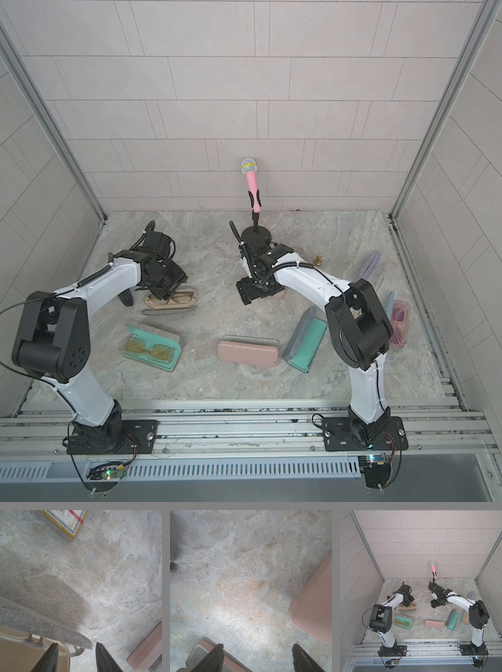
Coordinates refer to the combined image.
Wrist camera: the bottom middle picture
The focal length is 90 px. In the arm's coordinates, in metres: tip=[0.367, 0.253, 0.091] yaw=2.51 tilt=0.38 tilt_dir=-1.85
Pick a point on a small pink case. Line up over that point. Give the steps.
Small pink case: at (198, 654)
Going straight down, the gripper lands at: (263, 619)
Error right in the image ≈ -0.131 m
Error up in the image ≈ -0.075 m
Image right, in the arm's axes = (cos(yaw), sin(yaw)) = (cos(2.51), sin(2.51)) = (-0.807, 0.590)
Image up, in the arm's axes = (-sin(yaw), cos(yaw)) = (-0.590, -0.807)
Move = error right × image right + error up × image up = -0.131 × (-0.807, 0.590) + (-0.075) × (-0.590, -0.807) = (0.150, -0.017) m
Goal = tip + move = (0.367, 0.253) + (0.150, -0.017) = (0.517, 0.236) m
Distance to move = √(0.150² + (-0.017)²) = 0.151 m
Lined up before the move (within 0.02 m)? 0.151 ≥ 0.02, so no
